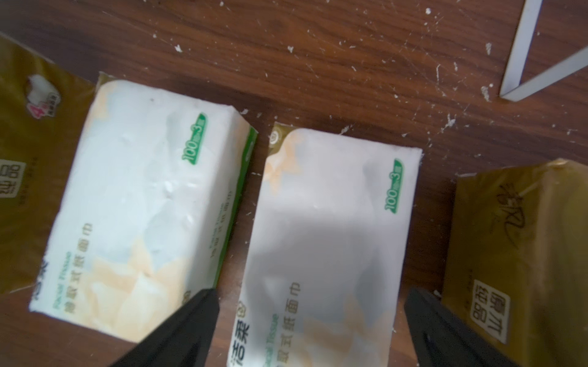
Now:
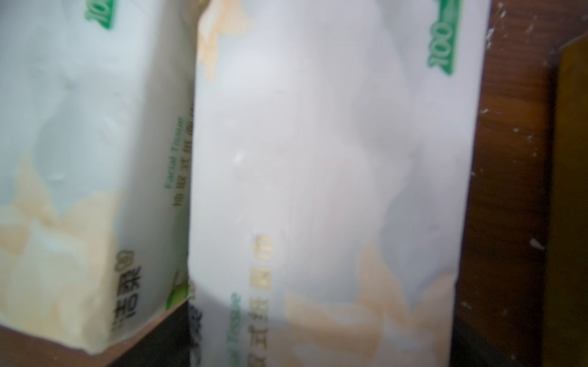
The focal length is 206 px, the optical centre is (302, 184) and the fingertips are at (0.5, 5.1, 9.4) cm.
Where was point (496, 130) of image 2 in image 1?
[421, 219]
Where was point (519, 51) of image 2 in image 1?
[437, 170]
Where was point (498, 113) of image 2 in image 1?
[422, 208]
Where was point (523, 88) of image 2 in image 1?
[438, 194]
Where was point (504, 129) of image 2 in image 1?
[425, 219]
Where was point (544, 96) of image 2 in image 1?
[448, 200]
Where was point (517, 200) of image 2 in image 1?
[429, 265]
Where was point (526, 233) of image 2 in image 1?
[433, 286]
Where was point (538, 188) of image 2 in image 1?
[441, 258]
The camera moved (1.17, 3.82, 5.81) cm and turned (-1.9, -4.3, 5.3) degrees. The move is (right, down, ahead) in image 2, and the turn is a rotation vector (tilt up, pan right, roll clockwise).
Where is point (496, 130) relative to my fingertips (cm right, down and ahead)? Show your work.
Same point in image 1: (421, 219)
Lens distortion: small, but non-square pixels can throw off triangulation
Estimated depth ≈ 10.8 cm
Right of the camera = (x − centre x) × depth ÷ focal length = (496 − 302) × 10.8 ÷ 206 = 10.2 cm
Down from the camera = (y − centre y) × depth ÷ focal length = (130 − 184) × 10.8 ÷ 206 = -2.8 cm
Offset = (right, down, depth) − fingertips = (10.2, -2.8, 10.8) − (0.5, 5.1, 9.4) = (9.7, -7.9, 1.4) cm
Between the fingers? no
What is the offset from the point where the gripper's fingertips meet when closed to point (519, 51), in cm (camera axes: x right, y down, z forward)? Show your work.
Same point in image 1: (437, 170)
Lens distortion: small
Corrected for the turn = (437, 170) rotated by (1.9, 4.3, -5.3) degrees = (459, 148)
Shift in y = 148 − 51 = 97 px
Pixels from centre = 148 − 184 = -36 px
Depth = (focal length × move down − pixels from centre × move ahead) ÷ shift = (206 × 3.82 − (-36) × 5.81) ÷ 97 = (786.92 − (-209.16)) ÷ 97 = 996.08 ÷ 97 = 10.3 cm
Right of the camera ≈ 10.9 cm
Down from the camera ≈ -6.3 cm
Offset = (right, down, depth) − fingertips = (10.9, -6.3, 10.3) − (0.5, 5.1, 9.4) = (10.4, -11.4, 0.9) cm
Between the fingers? no
